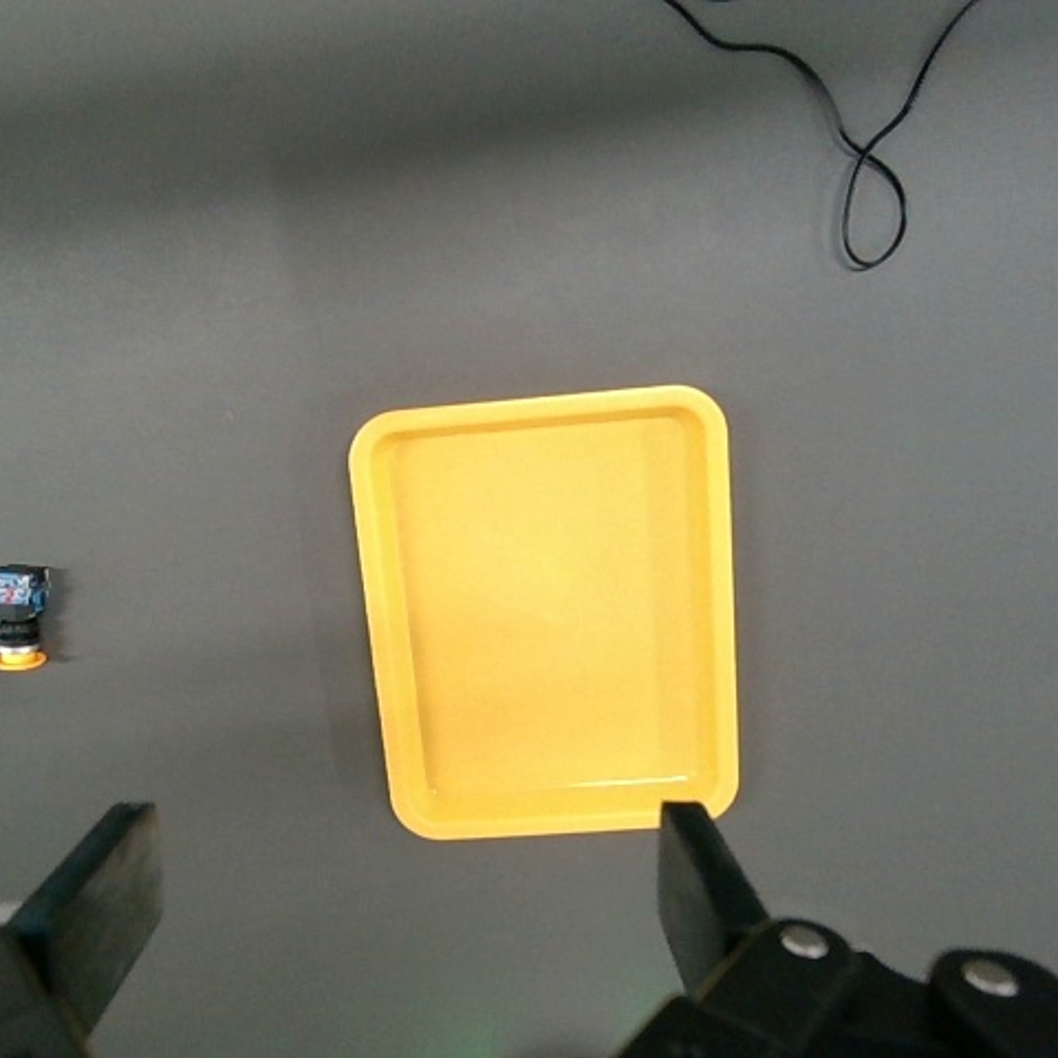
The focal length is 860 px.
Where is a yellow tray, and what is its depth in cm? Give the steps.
Pixel: (547, 534)
Endpoints: (533, 400), (573, 833)
Size in the image = √((573 − 533)² + (833 − 400)²) = 435 px
Physical size ≈ 33.7 cm
Distance = focal length × physical size / size in the image = 860 × 33.7 / 435 = 66.6 cm
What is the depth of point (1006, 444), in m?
0.61
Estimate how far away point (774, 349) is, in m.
0.60
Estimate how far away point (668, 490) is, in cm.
62.7
